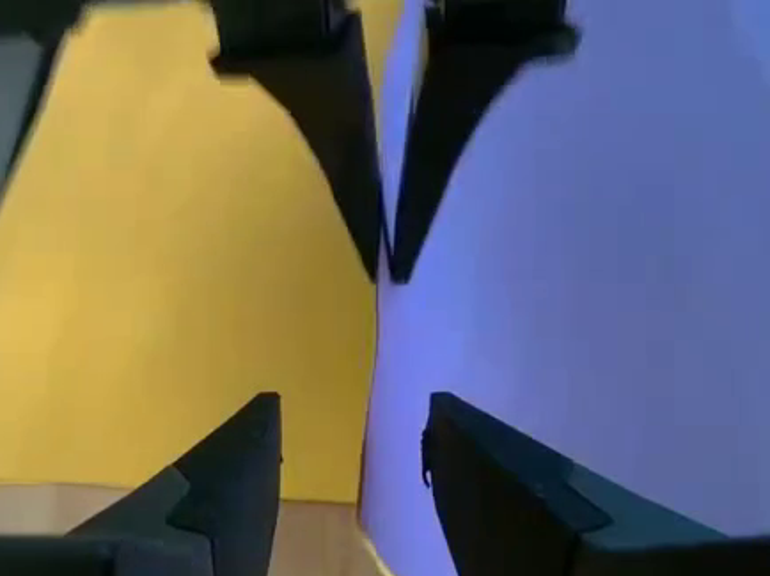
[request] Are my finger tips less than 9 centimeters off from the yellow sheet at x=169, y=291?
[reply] no
